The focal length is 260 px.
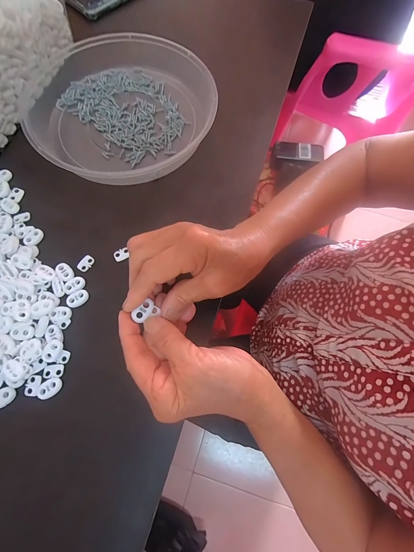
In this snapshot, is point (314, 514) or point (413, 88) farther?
point (413, 88)

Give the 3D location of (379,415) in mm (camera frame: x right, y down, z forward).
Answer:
(131, 106, 194)

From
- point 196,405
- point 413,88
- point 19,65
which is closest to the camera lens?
point 196,405

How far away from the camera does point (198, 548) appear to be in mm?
752

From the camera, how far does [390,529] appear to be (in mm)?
216

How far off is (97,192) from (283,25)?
0.410 meters

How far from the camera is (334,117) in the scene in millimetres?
844

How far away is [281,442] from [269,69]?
1.638 feet

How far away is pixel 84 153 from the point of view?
0.335 meters

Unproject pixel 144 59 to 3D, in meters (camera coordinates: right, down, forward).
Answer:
(-0.094, -0.324, 0.385)

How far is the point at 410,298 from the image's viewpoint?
19.8 cm

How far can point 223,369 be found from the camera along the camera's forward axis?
18.9 cm

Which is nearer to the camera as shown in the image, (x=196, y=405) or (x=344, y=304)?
(x=196, y=405)

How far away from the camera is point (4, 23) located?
11.24 inches

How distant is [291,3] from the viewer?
1.414 ft

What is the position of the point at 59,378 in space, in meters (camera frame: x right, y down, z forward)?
(-0.144, 0.100, 0.250)

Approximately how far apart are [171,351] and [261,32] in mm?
503

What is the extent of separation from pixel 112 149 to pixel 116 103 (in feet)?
0.260

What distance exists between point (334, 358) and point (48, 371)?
0.280 meters

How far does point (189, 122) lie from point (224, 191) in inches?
4.51

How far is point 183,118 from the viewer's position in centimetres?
35.2

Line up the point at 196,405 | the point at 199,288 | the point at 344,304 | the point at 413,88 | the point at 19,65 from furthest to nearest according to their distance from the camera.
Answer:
the point at 413,88
the point at 19,65
the point at 344,304
the point at 199,288
the point at 196,405

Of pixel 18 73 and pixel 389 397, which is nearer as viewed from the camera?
pixel 389 397
